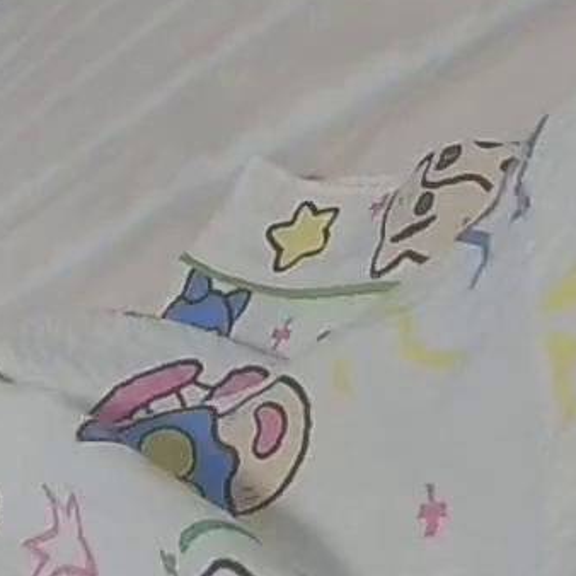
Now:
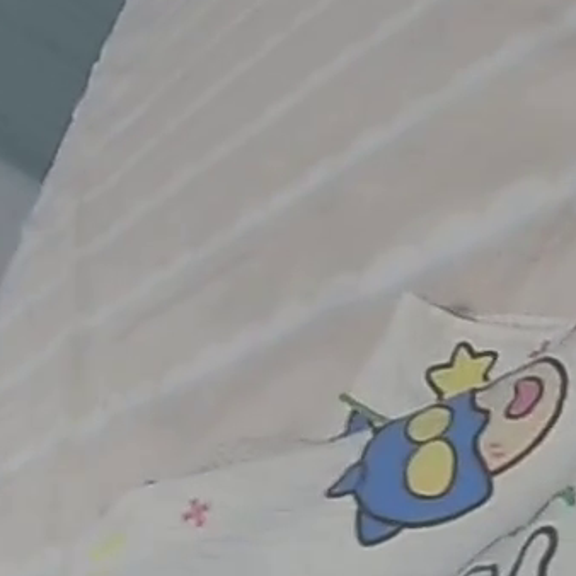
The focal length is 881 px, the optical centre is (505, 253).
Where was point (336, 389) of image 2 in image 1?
[178, 252]
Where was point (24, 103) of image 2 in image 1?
out of view
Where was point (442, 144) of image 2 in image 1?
[307, 32]
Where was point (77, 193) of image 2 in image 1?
out of view
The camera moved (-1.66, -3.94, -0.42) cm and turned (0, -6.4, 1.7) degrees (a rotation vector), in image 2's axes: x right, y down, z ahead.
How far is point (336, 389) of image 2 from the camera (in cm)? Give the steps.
Match in image 1: (178, 252)
Lens distortion: too large to triangulate
Estimated depth: about 29.5 cm
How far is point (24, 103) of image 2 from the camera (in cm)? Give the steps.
Match in image 1: out of view, so can't triangulate
Estimated depth: about 209.1 cm
